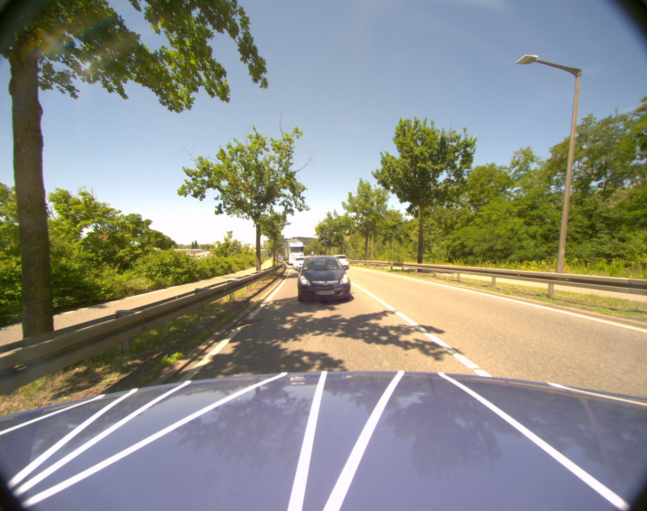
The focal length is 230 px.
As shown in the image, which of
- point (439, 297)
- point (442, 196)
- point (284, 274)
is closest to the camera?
point (439, 297)

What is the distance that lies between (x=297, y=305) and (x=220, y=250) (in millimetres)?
26401

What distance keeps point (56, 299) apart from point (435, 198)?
56.1 feet

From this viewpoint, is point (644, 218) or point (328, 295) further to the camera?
point (644, 218)

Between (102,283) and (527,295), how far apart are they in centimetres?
1371

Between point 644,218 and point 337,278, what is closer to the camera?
point 337,278

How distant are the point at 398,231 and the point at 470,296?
4440 centimetres

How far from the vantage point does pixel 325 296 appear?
640cm

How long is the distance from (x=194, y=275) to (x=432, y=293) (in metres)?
11.4

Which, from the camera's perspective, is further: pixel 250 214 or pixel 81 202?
pixel 250 214

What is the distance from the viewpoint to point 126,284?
800 cm

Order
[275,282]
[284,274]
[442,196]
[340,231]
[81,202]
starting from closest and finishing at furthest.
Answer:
[81,202] → [275,282] → [442,196] → [284,274] → [340,231]

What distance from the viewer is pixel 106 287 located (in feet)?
22.2

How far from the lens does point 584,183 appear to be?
56.1 feet

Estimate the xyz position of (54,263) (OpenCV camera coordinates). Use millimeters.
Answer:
(-7461, 144, 6271)

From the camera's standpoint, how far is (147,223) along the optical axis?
17.9 m

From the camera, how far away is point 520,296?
24.3 feet

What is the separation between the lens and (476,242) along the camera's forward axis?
20412mm

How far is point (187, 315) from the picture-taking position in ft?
13.4

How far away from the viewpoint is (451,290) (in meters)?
9.20

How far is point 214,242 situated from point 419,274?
25589mm

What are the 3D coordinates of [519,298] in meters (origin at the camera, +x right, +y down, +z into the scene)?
(6.11, 1.26, 7.15)

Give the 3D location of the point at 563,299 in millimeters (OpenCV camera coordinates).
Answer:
(7043, 1233, 6709)
